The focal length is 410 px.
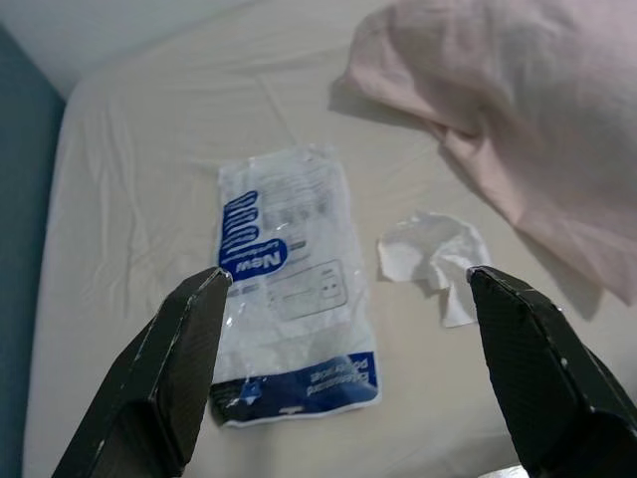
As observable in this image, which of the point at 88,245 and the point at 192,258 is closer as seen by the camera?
the point at 192,258

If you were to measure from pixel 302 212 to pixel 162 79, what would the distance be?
1.555 feet

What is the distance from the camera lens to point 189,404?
0.079 m

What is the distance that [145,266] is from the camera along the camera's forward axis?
1.697 feet

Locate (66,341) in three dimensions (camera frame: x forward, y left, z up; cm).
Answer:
(48.3, 30.1, -12.1)

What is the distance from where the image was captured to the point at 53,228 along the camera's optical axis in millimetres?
593

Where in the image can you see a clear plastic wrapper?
[294, 299]

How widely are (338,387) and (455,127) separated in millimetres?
311

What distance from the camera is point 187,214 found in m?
0.544

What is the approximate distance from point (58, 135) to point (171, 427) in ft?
2.753

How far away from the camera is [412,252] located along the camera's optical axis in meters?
0.417

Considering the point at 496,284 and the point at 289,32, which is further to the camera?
the point at 289,32

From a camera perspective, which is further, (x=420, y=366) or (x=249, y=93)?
(x=249, y=93)

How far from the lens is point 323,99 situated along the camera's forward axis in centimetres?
59.2

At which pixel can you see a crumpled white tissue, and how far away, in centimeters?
(430, 255), 40.5 centimeters

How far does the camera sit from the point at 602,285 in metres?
0.338

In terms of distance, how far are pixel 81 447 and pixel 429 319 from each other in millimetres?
355

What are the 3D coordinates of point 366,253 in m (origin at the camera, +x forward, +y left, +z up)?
(0.428, -0.048, -0.015)

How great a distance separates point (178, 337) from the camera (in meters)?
0.075
